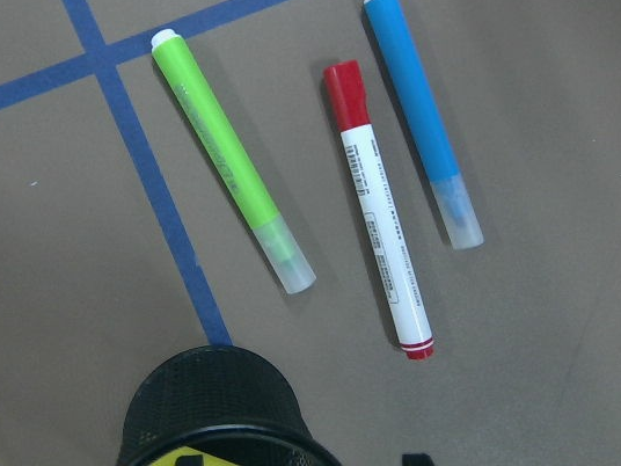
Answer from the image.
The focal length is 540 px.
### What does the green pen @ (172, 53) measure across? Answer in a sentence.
The width of the green pen @ (172, 53) is 0.6 inches.

